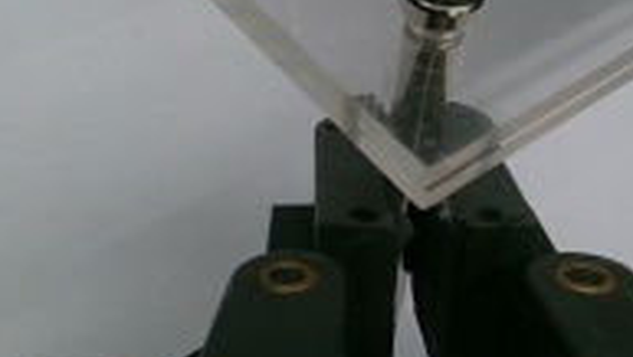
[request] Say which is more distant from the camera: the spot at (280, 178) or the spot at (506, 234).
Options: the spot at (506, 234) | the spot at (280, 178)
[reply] the spot at (280, 178)
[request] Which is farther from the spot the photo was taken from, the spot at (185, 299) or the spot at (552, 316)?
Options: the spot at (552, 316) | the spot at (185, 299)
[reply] the spot at (185, 299)
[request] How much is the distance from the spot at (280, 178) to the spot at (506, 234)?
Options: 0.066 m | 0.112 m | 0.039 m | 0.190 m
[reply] 0.066 m
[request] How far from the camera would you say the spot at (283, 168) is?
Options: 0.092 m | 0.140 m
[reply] 0.140 m
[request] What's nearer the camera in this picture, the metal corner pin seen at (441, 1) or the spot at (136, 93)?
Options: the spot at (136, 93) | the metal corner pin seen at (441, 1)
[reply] the metal corner pin seen at (441, 1)
